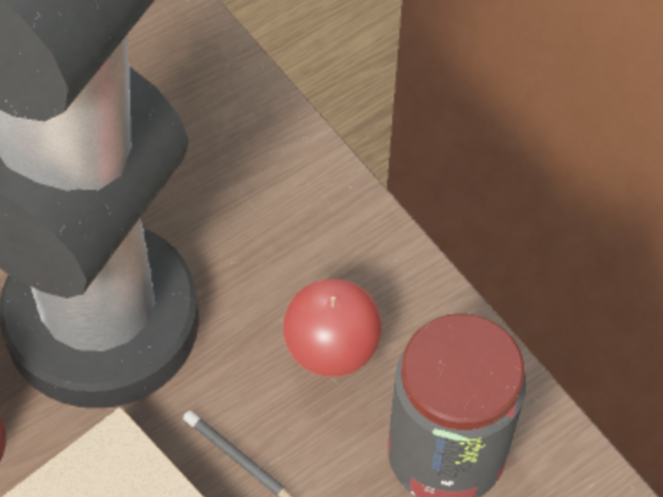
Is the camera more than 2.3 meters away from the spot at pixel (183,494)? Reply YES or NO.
NO
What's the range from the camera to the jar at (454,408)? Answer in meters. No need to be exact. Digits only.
0.92
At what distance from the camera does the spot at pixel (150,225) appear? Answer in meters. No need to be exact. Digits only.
1.14
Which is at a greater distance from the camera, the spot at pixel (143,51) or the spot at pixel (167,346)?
spot at pixel (143,51)
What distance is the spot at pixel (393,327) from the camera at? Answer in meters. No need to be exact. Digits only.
1.10
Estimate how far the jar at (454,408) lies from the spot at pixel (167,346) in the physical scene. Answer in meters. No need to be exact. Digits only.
0.23
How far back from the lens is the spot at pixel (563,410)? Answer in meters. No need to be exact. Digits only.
1.07
